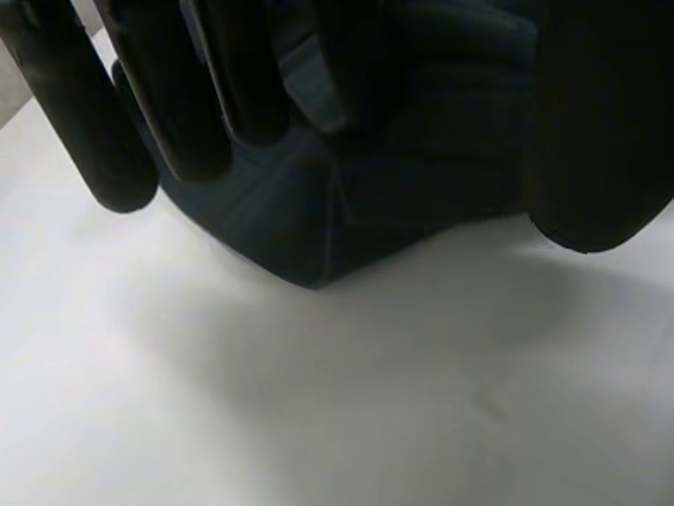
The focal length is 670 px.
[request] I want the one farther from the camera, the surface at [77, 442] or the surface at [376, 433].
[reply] the surface at [77, 442]
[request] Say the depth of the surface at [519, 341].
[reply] 5.6 inches
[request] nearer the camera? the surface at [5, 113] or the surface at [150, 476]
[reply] the surface at [150, 476]
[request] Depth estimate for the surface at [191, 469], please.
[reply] 6.4 inches
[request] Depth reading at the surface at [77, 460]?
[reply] 7.4 inches
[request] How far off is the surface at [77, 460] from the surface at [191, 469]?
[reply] 1.8 inches
